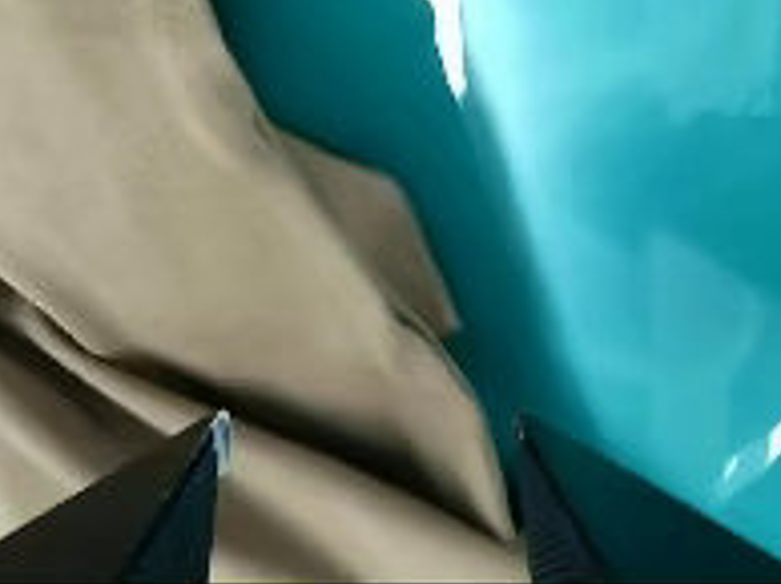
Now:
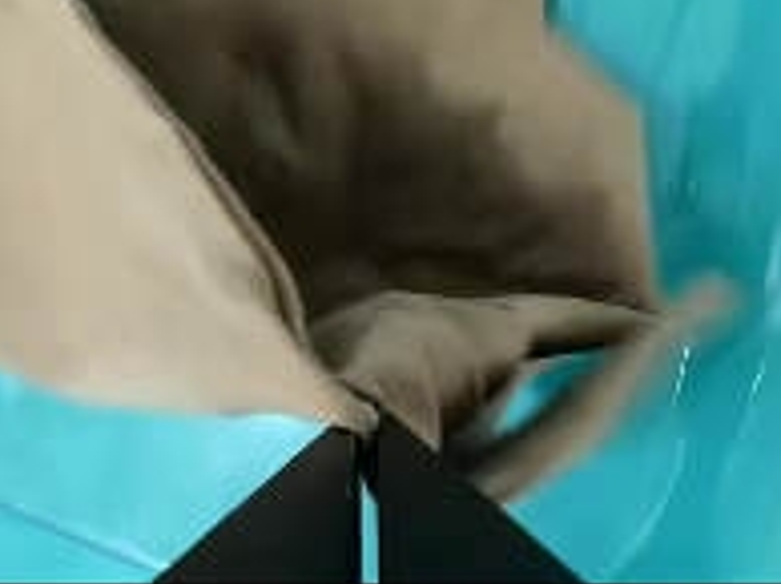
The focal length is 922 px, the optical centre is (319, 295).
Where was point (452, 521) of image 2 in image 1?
on the gripper
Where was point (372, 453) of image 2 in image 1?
on the gripper
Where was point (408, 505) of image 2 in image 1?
on the gripper
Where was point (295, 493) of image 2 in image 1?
on the gripper
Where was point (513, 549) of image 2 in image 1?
on the gripper
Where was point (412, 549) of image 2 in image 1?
on the gripper
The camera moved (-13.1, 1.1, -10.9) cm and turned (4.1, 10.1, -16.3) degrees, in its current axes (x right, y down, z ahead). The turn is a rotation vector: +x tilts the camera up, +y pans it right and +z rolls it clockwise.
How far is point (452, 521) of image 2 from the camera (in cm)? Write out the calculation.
Same point in image 1: it moves with the camera, so can't triangulate
Depth ≈ 11.9 cm
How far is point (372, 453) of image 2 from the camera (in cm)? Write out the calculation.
Same point in image 1: it moves with the camera, so can't triangulate
Depth ≈ 14.8 cm
